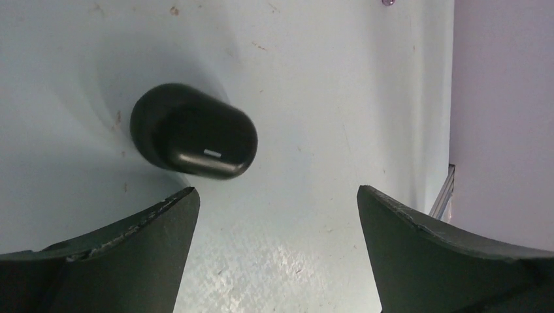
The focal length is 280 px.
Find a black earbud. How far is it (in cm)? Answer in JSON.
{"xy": [193, 134], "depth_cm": 12.2}
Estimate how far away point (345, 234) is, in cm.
30.3
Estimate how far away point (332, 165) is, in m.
0.262
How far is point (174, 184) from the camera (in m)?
0.144
